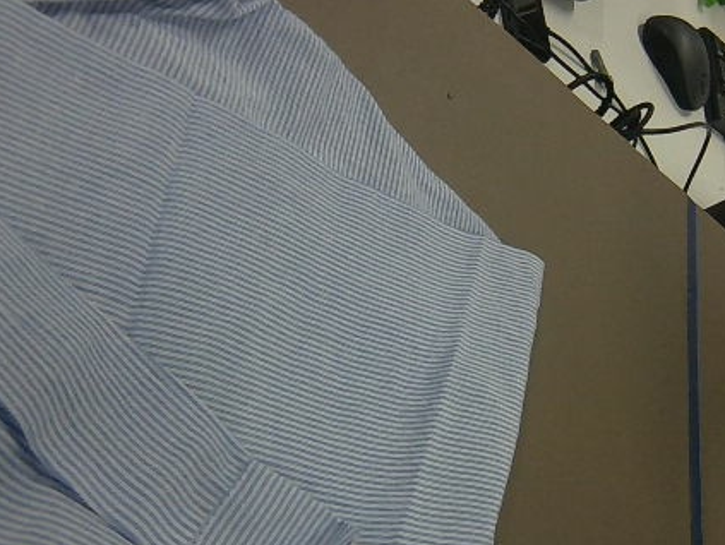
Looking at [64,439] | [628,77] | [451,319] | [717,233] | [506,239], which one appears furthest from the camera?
[628,77]

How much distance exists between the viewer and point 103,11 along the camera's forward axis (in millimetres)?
299

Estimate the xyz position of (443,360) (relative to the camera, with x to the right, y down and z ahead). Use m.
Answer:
(0.034, 0.037, 0.330)

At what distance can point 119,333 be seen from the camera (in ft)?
0.817

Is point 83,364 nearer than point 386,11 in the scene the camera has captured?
Yes

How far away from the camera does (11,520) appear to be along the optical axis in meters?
0.206

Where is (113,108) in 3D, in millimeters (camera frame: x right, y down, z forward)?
(-84, -55, 281)

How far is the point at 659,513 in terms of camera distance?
39.5 cm

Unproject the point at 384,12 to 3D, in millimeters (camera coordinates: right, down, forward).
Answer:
(11, -128, 404)

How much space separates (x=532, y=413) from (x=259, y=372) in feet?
0.478

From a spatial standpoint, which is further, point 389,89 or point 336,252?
point 389,89

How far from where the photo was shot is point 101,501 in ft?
0.726

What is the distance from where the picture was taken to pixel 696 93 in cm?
84.9

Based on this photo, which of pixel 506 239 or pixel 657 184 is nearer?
pixel 506 239

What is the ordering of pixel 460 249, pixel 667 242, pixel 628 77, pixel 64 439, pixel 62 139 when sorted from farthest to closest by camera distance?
pixel 628 77, pixel 667 242, pixel 460 249, pixel 62 139, pixel 64 439

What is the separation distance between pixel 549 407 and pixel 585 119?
205 millimetres

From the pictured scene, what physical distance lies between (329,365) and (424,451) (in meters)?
0.049

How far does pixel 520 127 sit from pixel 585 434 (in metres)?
0.173

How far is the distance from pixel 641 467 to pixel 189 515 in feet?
0.847

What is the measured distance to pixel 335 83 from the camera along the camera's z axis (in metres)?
0.357

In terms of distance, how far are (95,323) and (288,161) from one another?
110mm

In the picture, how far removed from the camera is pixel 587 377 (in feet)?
1.308

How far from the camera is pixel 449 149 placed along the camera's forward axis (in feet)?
1.303
